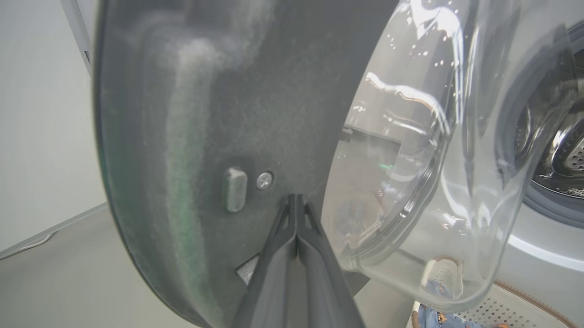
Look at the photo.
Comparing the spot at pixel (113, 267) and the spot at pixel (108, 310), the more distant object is the spot at pixel (113, 267).
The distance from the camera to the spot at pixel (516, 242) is 410 mm.
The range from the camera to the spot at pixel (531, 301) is 407 mm.
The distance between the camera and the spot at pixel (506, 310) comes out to 437 mm.
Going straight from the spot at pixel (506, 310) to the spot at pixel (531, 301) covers 51 mm.
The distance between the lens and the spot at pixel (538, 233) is 391 mm.
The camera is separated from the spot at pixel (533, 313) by 404 mm.
